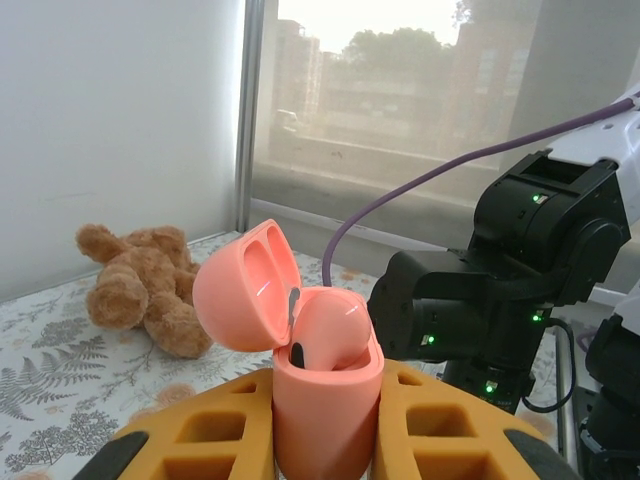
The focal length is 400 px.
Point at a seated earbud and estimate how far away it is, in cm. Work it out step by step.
Pixel: (332, 327)
Opposite edges: (293, 328), (370, 332)
Apparent span = sqrt((370 - 293)**2 + (332 - 328)**2) = 77 px
True span ~ 1.5 cm
Distance = focal length * true span / apparent span = 400 * 1.5 / 77 = 7.8 cm
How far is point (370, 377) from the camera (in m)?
0.069
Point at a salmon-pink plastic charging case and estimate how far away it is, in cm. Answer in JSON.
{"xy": [325, 410], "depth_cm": 6.7}
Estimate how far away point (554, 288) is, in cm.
24.3
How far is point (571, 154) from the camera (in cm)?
26.6
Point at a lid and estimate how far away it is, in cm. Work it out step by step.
Pixel: (247, 285)
Opposite edges: (226, 246), (276, 347)
Apparent span = sqrt((276 - 226)**2 + (347 - 246)**2) = 113 px
True span ~ 2.0 cm
Distance = focal length * true span / apparent span = 400 * 2.0 / 113 = 7.1 cm
